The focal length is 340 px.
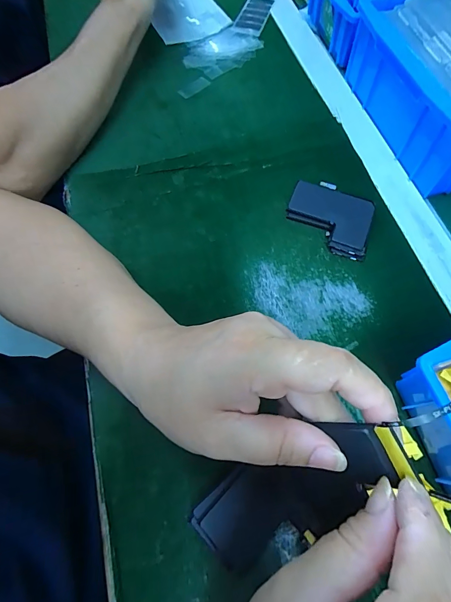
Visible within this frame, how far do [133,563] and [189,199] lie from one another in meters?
0.28

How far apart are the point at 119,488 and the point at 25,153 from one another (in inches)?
10.89

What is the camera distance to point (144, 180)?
339 millimetres

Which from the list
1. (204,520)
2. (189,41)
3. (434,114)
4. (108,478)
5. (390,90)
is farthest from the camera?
(189,41)

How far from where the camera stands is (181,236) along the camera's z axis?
1.010 ft

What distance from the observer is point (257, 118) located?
0.37 metres

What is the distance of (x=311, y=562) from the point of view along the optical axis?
0.13 meters

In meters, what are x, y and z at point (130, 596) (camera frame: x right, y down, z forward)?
(-0.057, 0.179, 0.217)

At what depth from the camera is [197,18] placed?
0.45 meters

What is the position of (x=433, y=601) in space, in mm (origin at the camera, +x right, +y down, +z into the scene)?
(59, 85, 99)

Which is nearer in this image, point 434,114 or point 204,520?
point 204,520

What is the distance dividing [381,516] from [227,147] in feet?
1.10

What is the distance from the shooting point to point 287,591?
0.13 metres

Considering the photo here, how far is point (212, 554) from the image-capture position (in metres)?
0.22

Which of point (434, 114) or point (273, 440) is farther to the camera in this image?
point (434, 114)

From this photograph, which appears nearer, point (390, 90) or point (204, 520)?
point (204, 520)

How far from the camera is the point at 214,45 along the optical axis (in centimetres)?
42.4

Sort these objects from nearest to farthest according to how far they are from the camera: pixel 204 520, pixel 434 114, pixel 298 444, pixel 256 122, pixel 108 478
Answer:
pixel 298 444 → pixel 204 520 → pixel 108 478 → pixel 434 114 → pixel 256 122

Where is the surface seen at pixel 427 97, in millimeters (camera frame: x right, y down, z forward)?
(168, -169, 265)

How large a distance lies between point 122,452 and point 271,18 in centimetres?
55.2

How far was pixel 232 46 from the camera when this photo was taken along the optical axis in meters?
0.42

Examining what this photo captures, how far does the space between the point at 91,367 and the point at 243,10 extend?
50.2 centimetres

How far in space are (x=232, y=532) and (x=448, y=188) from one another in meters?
0.34
